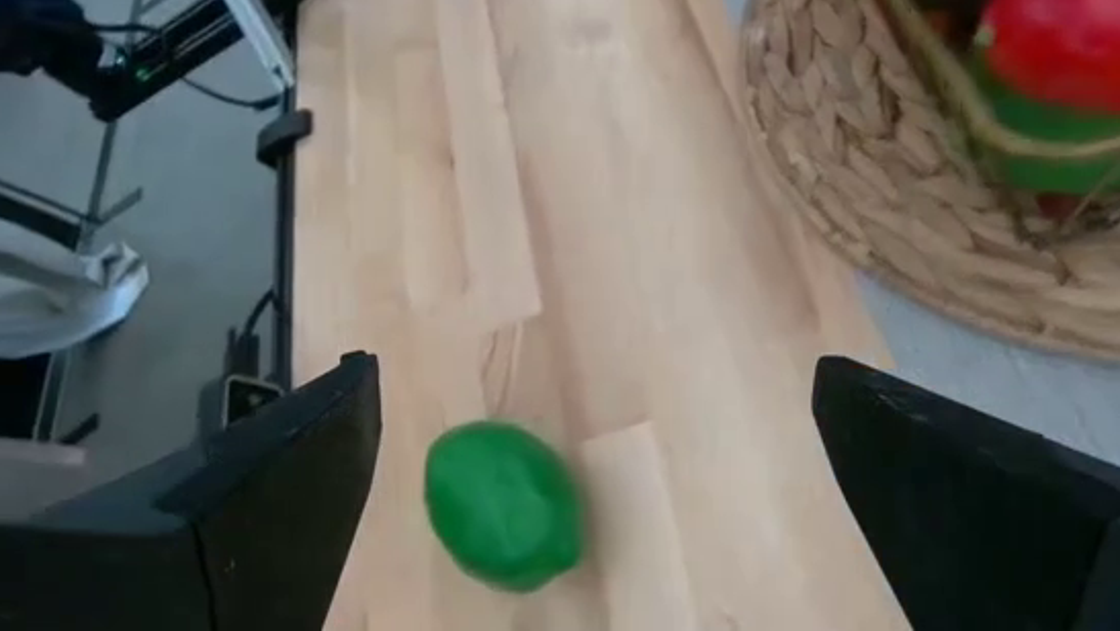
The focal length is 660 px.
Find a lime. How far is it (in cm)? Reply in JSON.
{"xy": [504, 502], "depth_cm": 29.1}
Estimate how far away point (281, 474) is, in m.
0.072
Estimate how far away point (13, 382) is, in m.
1.969
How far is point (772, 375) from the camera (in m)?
0.316
